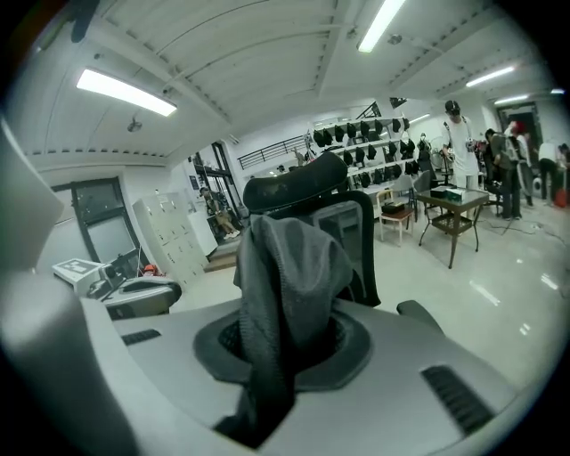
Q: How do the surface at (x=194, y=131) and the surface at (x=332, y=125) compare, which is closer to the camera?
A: surface at (x=332, y=125)
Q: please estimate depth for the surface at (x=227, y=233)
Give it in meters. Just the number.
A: 3.98
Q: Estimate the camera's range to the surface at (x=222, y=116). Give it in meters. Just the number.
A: 1.88
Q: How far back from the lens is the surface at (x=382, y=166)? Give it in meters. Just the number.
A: 1.89
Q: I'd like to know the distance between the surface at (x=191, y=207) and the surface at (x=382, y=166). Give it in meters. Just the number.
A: 4.36
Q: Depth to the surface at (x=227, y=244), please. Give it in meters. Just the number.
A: 3.38
